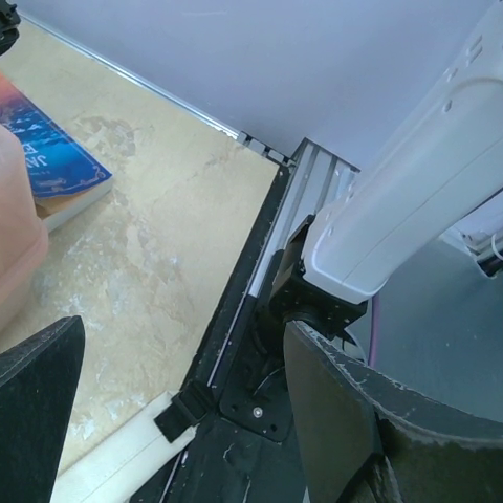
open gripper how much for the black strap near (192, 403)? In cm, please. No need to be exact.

That'd be about 3 centimeters.

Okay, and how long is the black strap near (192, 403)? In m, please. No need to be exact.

Estimated 0.06 meters.

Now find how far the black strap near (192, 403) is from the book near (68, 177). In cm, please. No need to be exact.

That's roughly 24 centimeters.

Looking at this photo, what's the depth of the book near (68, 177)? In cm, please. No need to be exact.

Roughly 44 centimeters from the viewpoint.

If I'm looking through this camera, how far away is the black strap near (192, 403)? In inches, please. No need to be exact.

Depth: 16 inches.

